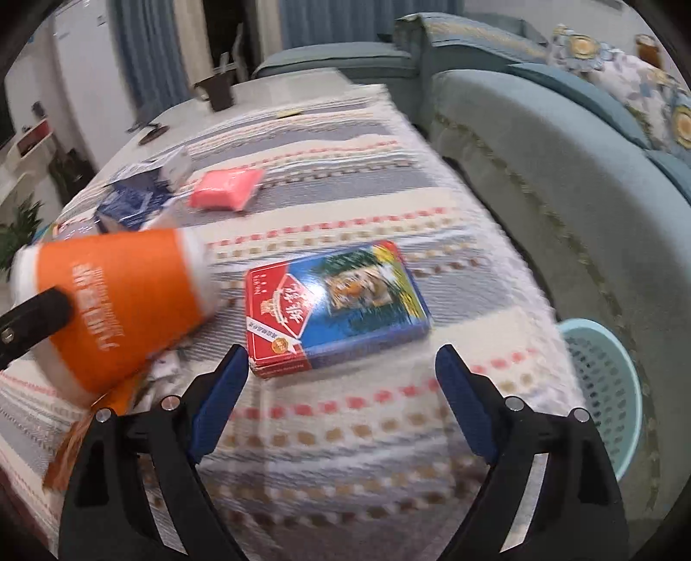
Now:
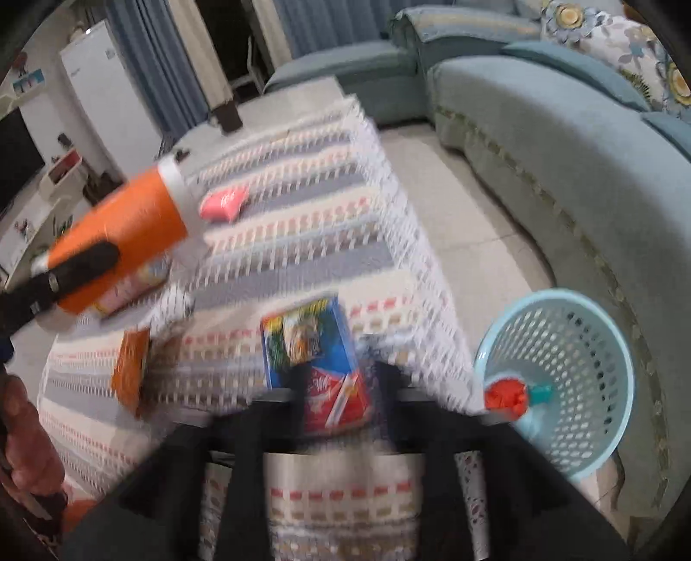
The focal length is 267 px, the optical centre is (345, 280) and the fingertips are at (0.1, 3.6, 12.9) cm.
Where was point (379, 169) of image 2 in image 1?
[443, 169]
